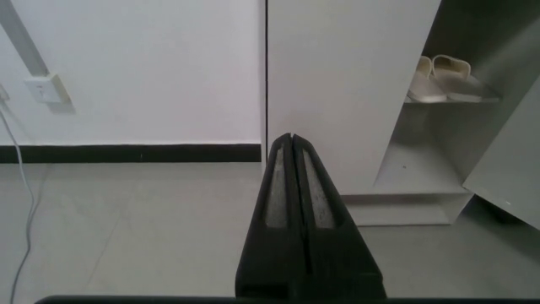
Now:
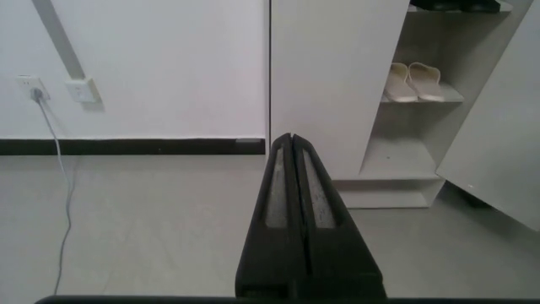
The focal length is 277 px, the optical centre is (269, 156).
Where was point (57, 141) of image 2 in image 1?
[18, 147]
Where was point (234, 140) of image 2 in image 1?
[227, 146]
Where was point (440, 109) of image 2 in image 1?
[470, 111]
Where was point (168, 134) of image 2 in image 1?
[150, 140]
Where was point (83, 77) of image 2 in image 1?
[46, 73]
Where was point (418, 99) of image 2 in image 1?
[447, 99]
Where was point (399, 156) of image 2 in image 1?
[417, 166]
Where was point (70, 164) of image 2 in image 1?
[36, 173]
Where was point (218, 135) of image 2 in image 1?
[208, 140]
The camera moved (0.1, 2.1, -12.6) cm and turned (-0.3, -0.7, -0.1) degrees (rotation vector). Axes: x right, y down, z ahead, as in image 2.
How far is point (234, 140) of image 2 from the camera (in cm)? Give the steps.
Same point in image 1: (227, 146)
Lens distortion: small
Without the rotation = (227, 146) rotated by (0.3, 0.7, 0.1) degrees = (230, 144)
Disparity in x = 230 − 234 = -4 px, too small to triangulate
Depth by eye ≈ 103.1 cm
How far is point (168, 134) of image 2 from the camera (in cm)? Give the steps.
Same point in image 1: (150, 140)
Lens distortion: small
Without the rotation = (150, 140) rotated by (0.3, 0.7, 0.1) degrees = (154, 138)
Disparity in x = 154 − 168 = -14 px
Pixels from centre = 154 − 269 = -115 px
Depth = (focal length × move right − pixels from centre × move ahead) ÷ disparity = (277 × 0.1 − (-115) × (-12.6)) ÷ (-14) = (27.7 − 1449) ÷ (-14) = -1421.3 ÷ (-14) = 101.5 cm
